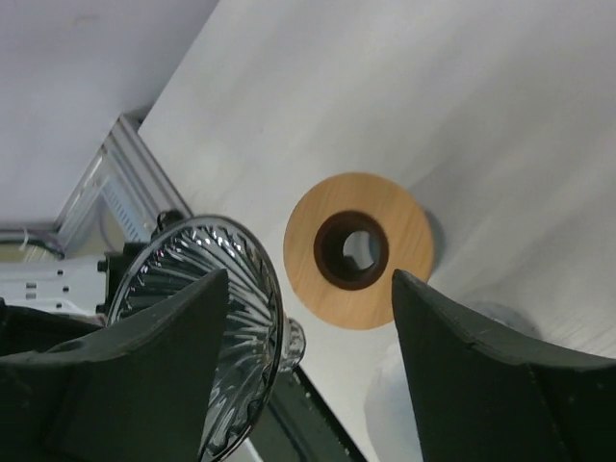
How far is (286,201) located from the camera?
0.481 m

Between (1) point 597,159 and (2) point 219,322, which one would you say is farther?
(1) point 597,159

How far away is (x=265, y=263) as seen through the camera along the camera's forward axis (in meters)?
0.162

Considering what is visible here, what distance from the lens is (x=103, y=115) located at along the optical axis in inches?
24.51

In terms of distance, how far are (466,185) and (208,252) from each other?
0.288 metres

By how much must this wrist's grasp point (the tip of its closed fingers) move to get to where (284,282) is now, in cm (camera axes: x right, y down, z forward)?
(-3.4, 4.5, 33.2)

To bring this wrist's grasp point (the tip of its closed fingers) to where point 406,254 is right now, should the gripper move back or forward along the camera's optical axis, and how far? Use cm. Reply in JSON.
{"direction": "forward", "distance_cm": 11.6}

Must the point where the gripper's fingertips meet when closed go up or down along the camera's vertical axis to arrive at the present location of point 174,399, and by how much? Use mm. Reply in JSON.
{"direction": "down", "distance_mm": 23}

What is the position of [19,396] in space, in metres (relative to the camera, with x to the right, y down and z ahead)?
(-0.037, 0.021, 0.047)

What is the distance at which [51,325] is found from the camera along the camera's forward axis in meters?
0.171

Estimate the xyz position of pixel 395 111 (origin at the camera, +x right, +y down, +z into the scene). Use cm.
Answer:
(9.1, -13.5, 41.3)

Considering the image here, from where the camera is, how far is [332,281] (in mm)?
293

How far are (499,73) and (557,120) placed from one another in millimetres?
72

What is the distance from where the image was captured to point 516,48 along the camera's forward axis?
356 mm

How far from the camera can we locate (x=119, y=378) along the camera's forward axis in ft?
0.212

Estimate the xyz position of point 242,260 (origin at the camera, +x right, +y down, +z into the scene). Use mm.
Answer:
(-32, 12, 172)

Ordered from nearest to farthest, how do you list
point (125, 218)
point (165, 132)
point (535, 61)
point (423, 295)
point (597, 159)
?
1. point (423, 295)
2. point (597, 159)
3. point (535, 61)
4. point (165, 132)
5. point (125, 218)

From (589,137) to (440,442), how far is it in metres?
0.346

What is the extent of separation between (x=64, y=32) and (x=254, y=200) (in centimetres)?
33.9

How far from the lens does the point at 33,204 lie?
2.225 feet

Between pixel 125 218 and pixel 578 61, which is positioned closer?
pixel 578 61

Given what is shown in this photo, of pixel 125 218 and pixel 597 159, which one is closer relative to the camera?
pixel 597 159

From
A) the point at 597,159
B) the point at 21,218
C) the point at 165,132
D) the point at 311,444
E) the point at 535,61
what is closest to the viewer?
the point at 597,159

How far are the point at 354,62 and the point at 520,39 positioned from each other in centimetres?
17.0

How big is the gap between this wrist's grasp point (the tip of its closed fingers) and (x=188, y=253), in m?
0.074

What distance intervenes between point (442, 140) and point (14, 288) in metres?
0.453

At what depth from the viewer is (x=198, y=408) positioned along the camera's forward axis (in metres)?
0.108
